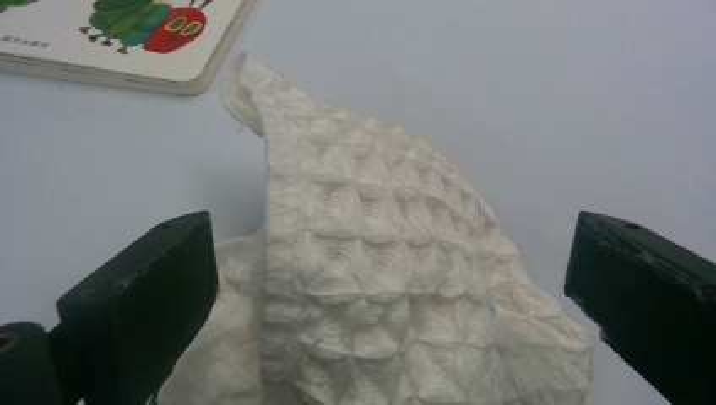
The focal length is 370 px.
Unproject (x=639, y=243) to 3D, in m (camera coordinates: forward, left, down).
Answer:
(0.070, -0.054, 0.008)

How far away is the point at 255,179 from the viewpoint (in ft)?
0.560

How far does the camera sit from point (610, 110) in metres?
0.198

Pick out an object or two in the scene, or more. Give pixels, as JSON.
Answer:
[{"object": "bunched white waffle cloth", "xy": [380, 286]}]

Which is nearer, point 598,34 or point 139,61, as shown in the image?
point 139,61

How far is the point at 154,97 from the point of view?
7.79 inches

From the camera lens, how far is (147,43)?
0.202 m

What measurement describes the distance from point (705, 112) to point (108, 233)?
12.00 inches

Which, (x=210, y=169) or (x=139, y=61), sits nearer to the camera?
(x=210, y=169)

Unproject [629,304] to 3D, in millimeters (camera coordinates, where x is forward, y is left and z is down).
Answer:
(71, -53, 20)

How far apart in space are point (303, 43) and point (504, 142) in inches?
5.21

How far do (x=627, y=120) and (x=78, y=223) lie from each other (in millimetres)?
272

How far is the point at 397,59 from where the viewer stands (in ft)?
0.711

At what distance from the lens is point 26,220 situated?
15.7 centimetres

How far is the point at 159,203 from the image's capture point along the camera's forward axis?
16.3cm

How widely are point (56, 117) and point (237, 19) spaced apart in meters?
0.113

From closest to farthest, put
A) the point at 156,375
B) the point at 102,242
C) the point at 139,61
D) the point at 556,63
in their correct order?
the point at 156,375 → the point at 102,242 → the point at 139,61 → the point at 556,63

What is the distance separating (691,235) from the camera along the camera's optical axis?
159 mm
